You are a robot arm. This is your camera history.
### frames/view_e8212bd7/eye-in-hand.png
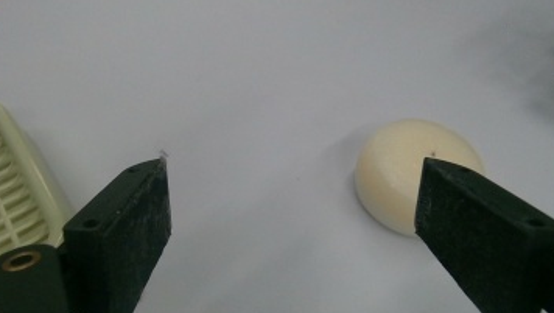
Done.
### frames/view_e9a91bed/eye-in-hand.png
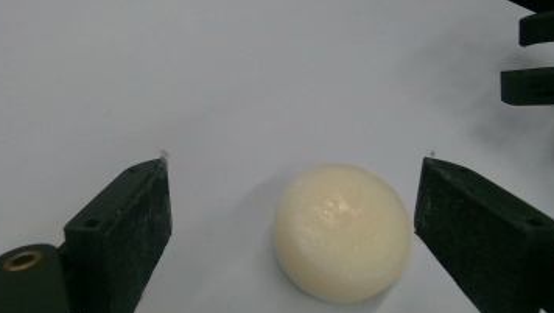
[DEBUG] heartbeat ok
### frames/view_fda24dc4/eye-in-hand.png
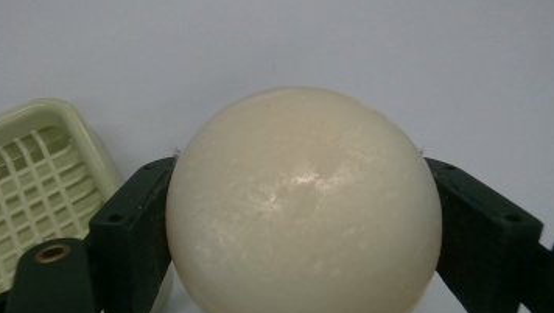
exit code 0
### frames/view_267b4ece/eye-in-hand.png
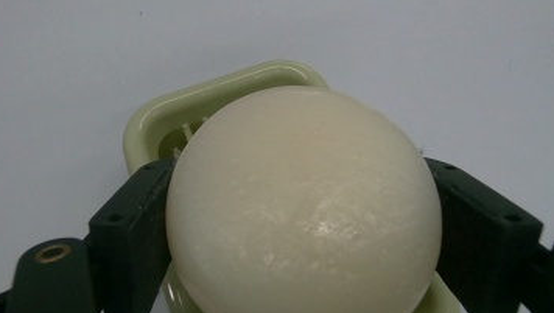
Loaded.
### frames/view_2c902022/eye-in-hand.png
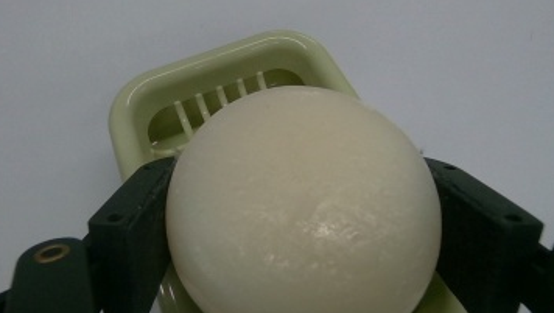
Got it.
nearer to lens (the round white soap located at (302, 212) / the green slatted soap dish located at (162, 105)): The round white soap.
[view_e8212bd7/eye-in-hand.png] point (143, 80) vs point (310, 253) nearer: Point (310, 253).
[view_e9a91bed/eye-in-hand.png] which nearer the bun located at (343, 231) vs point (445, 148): The bun located at (343, 231).
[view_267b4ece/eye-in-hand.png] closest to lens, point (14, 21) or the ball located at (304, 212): The ball located at (304, 212).
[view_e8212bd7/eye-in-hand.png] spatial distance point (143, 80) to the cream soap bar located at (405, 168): 191 millimetres.
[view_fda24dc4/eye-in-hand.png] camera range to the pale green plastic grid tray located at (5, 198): 156 millimetres.
